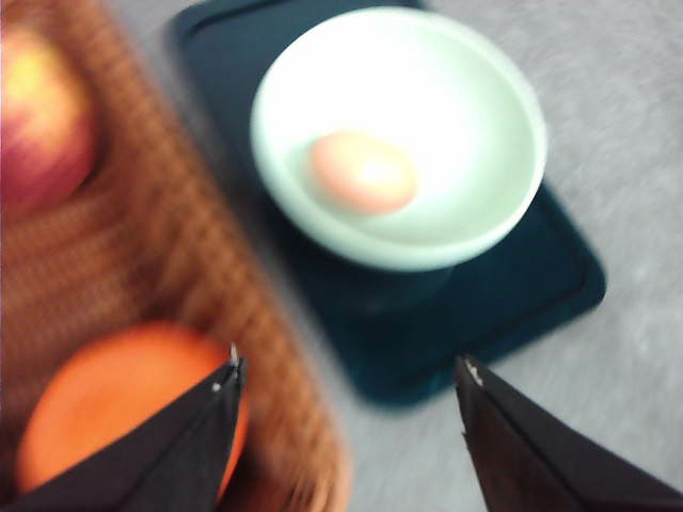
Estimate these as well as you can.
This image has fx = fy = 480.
Which would a vertical shutter slit moving right-to-left across the frame expose first, the red apple or the brown egg located at (x=368, y=175)?
Answer:
the brown egg
Suppose a half-photo thumbnail must exclude the red apple. Which half, left or right, should it show?
Answer:
right
